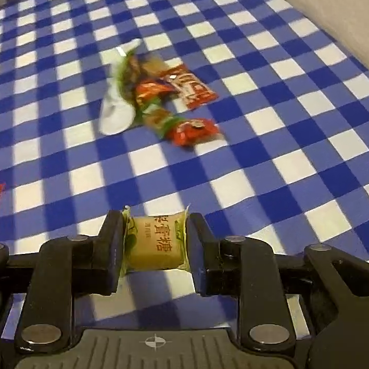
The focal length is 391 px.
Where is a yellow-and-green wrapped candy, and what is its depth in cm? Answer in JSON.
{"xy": [156, 242], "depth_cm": 13.5}
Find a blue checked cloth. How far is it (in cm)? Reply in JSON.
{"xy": [312, 133], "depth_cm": 31.6}
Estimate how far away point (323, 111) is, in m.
0.33
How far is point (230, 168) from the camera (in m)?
0.31
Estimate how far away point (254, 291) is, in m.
0.07
